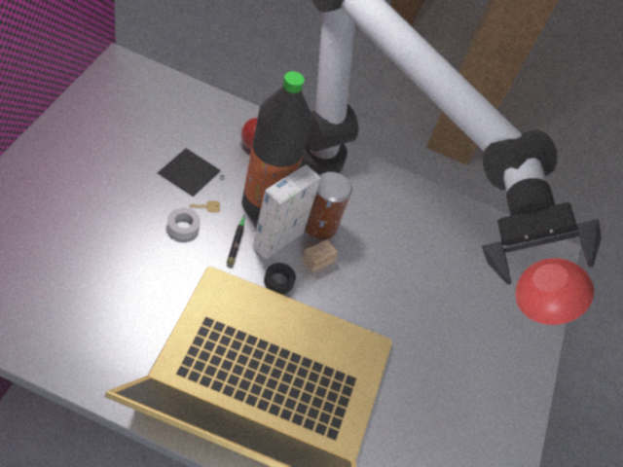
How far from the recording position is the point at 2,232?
119.2 centimetres

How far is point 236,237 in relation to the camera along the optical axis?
4.142ft

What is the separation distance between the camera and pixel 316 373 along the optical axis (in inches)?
44.88

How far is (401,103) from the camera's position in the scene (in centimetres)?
269.2

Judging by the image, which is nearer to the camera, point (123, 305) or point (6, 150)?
point (123, 305)

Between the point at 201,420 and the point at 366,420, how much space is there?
29.9 centimetres

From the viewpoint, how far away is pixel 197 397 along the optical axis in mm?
1066

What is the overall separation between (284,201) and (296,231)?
0.142m

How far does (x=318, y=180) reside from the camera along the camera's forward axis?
1.189 meters

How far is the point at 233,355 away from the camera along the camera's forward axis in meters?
1.128

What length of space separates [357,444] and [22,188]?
0.719 metres

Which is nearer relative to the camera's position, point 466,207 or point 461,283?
point 461,283

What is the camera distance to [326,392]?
112.3cm

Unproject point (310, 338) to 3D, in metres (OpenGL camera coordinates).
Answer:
(-0.002, -0.172, -1.175)

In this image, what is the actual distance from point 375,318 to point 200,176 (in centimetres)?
42.0

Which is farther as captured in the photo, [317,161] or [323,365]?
[317,161]

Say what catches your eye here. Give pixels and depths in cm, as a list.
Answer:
- laptop (263, 376): 111.8 cm
- tile (189, 171): 134.2 cm

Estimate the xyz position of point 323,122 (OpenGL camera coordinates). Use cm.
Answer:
(2.2, 20.4, -131.3)
